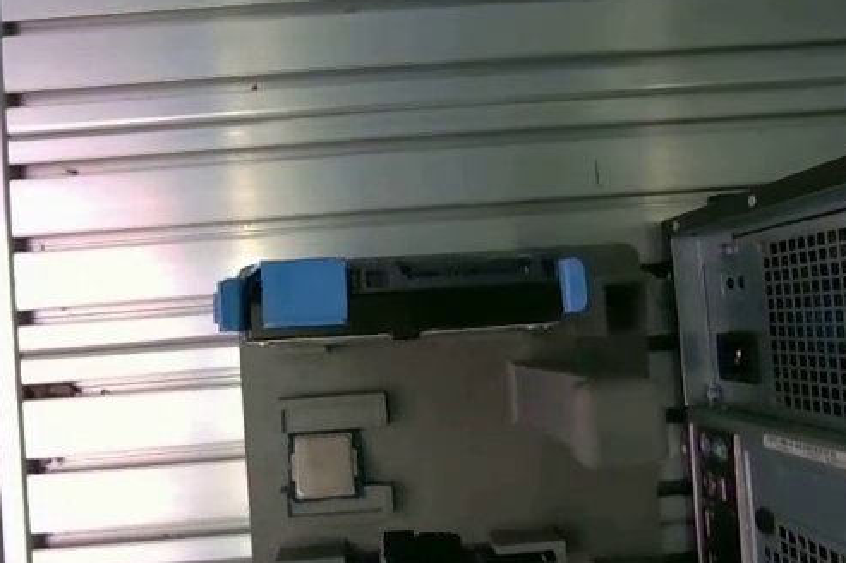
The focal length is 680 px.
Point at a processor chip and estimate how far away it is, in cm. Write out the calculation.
Location: (323, 467)
Edges: (290, 466), (357, 466)
Apparent span = 357 - 290 = 67 px
Physical span ≈ 3.4 cm
Depth = focal length × physical span / apparent span = 680 × 3.4 / 67 = 34.5 cm
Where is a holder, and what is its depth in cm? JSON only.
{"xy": [428, 397], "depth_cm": 36.1}
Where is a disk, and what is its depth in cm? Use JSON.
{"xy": [410, 294], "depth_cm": 21.6}
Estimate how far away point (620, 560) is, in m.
0.361
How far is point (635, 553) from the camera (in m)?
0.363
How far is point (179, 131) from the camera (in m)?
0.374
